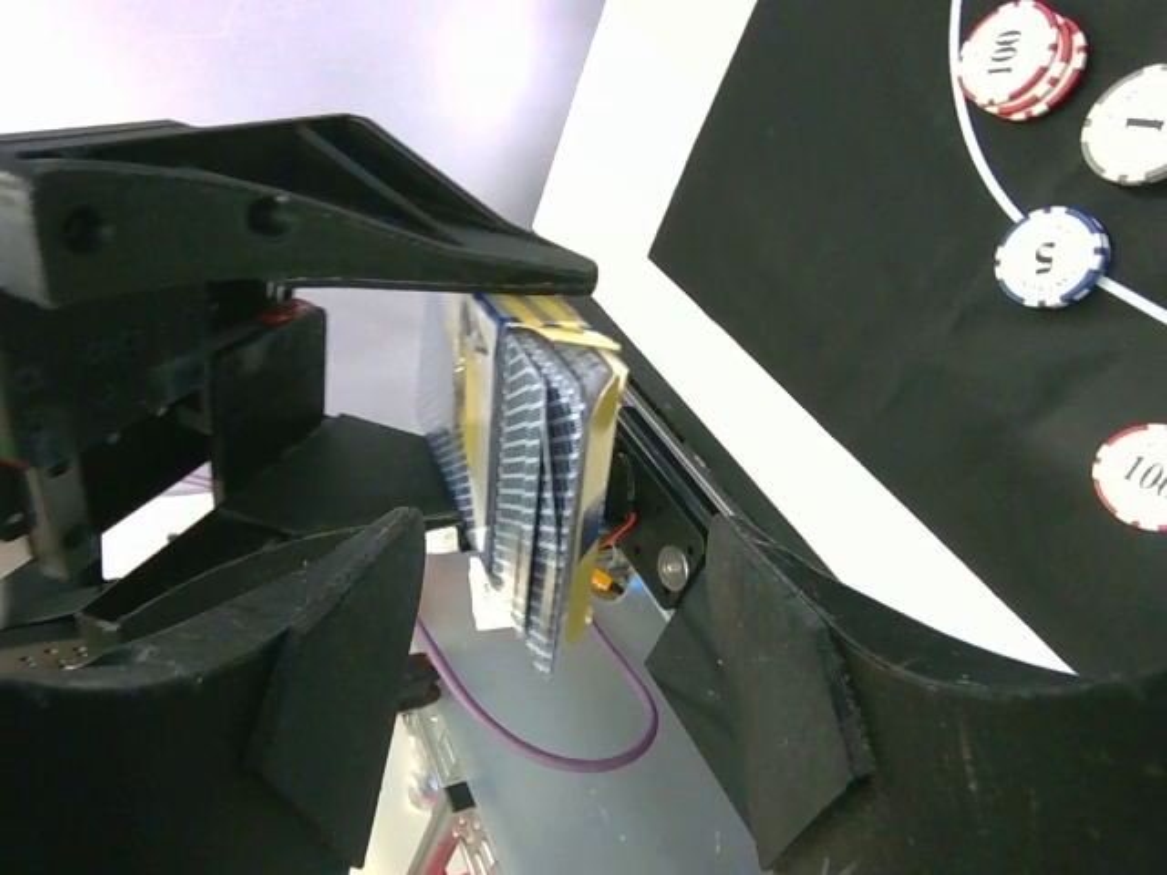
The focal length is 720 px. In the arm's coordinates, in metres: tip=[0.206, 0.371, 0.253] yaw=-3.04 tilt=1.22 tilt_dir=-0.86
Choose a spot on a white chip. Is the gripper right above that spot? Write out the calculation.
White chip: at (1133, 460)
Spot straight below the gripper: (577, 524)
Gap right in the image ≈ 0.014 m
Gap up in the image ≈ 0.010 m
Image right, in the arm's axes = (cos(yaw), sin(yaw)) = (cos(-3.04), sin(-3.04)) = (-0.995, -0.101)
Image up, in the arm's axes = (-sin(yaw), cos(yaw)) = (0.101, -0.995)
Move = gap right × image right + gap up × image up = 0.014 × (-0.995, -0.101) + 0.010 × (0.101, -0.995) = (-0.013, -0.011) m
New position = tip + move = (0.206, 0.371) + (-0.013, -0.011) = (0.193, 0.360) m
Distance to move = √((-0.013)² + (-0.011)²) = 0.017 m
Lined up (within 0.02 m)? 0.017 < 0.02, so yes
